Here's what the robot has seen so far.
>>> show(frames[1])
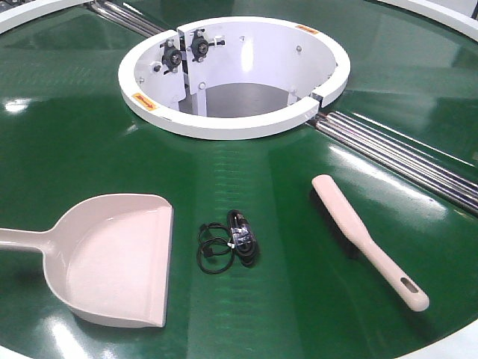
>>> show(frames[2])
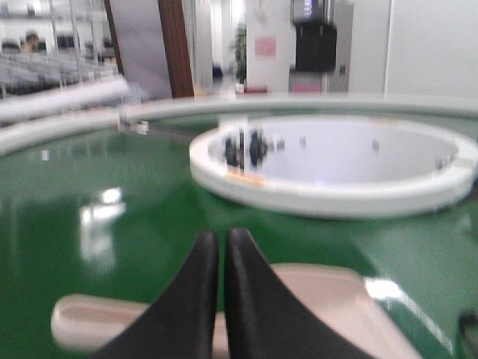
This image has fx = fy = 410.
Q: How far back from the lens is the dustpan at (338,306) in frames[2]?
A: 42.4 centimeters
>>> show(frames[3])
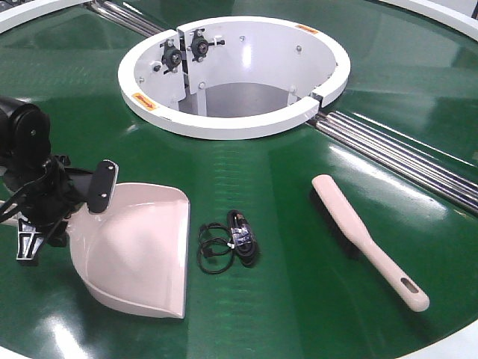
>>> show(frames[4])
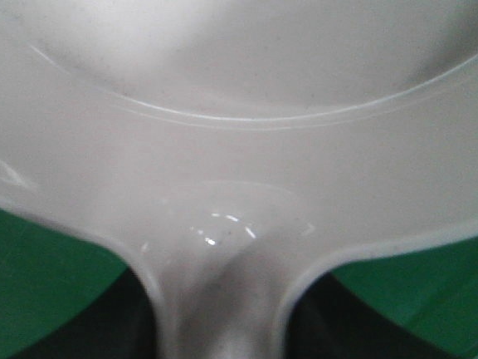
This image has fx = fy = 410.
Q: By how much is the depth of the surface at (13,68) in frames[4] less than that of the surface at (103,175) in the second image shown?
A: 70.9 centimeters
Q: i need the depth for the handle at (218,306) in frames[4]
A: 9.0 centimeters
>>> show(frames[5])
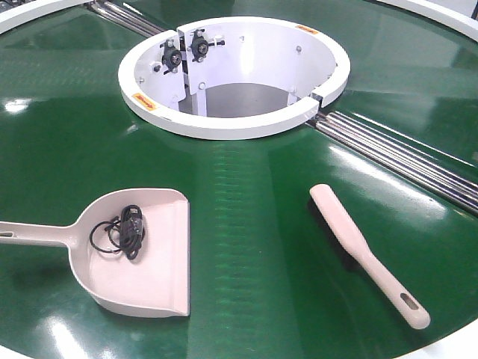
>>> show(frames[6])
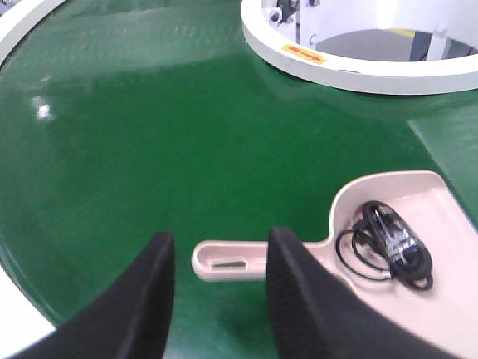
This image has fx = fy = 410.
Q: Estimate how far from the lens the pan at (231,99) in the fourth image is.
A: 13.3 centimeters
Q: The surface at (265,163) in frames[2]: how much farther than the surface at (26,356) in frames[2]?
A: 78.1 centimeters
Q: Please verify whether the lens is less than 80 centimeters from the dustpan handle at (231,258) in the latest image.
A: Yes
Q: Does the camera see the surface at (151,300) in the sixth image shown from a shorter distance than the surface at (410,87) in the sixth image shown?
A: Yes
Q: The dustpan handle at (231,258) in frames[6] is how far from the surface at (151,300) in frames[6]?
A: 26.4 centimeters
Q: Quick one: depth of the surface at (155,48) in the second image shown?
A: 199.6 centimeters
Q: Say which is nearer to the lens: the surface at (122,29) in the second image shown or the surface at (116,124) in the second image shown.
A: The surface at (116,124) in the second image shown
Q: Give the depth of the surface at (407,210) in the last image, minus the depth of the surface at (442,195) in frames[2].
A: -18.8 centimeters
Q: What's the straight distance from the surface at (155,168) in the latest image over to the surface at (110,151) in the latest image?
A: 8.5 centimeters
